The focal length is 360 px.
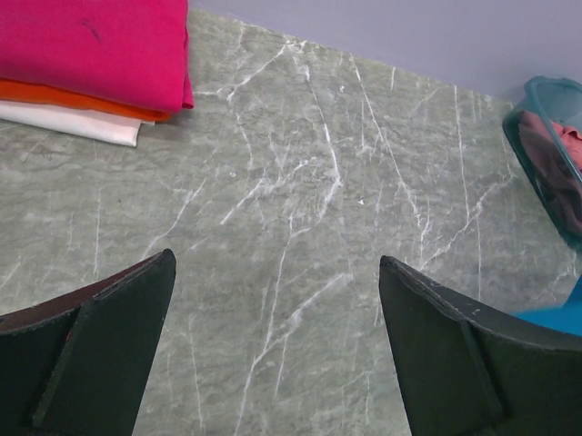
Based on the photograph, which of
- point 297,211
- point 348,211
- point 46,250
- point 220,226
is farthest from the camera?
point 348,211

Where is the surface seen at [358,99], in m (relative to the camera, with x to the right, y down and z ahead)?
(0.110, -0.194, 0.568)

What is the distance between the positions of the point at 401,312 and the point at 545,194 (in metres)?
0.693

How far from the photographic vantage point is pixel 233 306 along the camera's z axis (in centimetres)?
36.4

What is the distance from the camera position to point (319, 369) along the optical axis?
372 millimetres

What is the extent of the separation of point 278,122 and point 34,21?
0.276 meters

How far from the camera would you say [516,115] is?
2.256 feet

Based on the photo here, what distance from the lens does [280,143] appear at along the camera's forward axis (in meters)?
0.471

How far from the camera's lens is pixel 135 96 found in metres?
0.348

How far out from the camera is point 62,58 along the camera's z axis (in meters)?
0.316

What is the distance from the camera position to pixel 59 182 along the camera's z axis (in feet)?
1.134

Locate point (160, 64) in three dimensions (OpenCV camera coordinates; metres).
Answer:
(-0.130, -0.157, 0.356)

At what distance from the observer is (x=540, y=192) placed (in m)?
0.658

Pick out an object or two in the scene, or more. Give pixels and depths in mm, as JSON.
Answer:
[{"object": "white folded cloth", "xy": [82, 124], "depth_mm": 363}]

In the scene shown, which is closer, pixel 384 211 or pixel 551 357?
pixel 551 357

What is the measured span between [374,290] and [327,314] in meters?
0.074

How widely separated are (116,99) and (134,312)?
1.005 ft

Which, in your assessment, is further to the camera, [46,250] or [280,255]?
[280,255]
